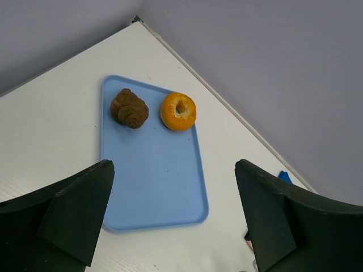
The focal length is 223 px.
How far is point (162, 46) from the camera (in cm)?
60.2
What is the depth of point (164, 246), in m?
0.387
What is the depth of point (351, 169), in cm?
63.7
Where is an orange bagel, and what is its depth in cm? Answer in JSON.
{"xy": [178, 111], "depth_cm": 50.2}
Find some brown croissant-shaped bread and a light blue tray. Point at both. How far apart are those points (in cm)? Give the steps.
Brown croissant-shaped bread: pixel (129, 108), depth ≈ 40.1 cm
Light blue tray: pixel (153, 181), depth ≈ 42.5 cm
Difference across the image ≈ 14.2 cm
Depth difference = 42.5 - 40.1 = 2.4 cm
Straight-line distance = √(difference across the image² + depth difference²) = √(14.2² + 2.4²) = 14.4 cm
